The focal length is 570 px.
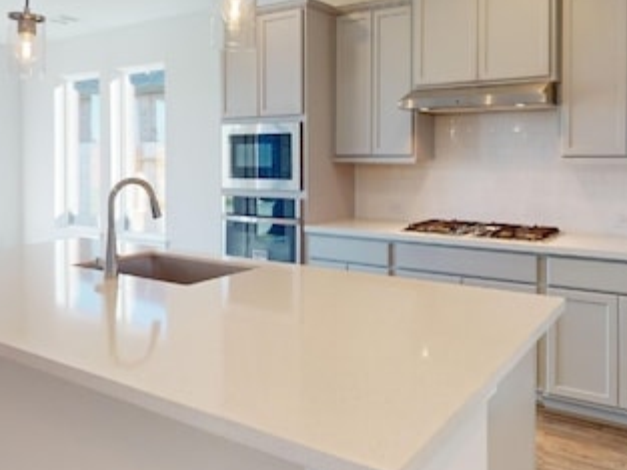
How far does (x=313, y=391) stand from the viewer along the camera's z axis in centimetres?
117

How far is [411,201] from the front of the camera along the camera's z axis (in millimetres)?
4135

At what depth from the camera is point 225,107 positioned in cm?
437

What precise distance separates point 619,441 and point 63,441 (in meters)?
2.49

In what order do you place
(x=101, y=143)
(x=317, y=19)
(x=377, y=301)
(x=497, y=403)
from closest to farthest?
(x=497, y=403)
(x=377, y=301)
(x=317, y=19)
(x=101, y=143)

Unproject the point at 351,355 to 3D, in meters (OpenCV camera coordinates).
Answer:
(0.09, 0.27, 1.37)

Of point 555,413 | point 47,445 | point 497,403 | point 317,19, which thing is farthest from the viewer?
point 317,19

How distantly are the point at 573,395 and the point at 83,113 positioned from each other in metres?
5.82

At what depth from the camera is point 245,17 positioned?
2.15 m

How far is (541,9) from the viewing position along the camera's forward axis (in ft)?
9.83

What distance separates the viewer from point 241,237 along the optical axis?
14.4 ft

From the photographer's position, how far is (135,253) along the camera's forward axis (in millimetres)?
2782

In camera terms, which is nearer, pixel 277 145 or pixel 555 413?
pixel 555 413

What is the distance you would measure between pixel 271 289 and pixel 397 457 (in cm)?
115

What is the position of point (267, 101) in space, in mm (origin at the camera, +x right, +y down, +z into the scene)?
(-320, -979, 4106)

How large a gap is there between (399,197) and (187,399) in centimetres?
323

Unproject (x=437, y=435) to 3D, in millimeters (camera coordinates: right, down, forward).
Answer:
(210, 325, 987)

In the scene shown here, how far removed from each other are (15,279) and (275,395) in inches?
57.4

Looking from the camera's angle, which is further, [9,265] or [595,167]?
[595,167]

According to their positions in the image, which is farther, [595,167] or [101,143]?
[101,143]

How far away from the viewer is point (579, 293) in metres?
2.95

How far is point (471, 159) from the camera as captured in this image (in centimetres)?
381

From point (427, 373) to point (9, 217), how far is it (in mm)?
7056
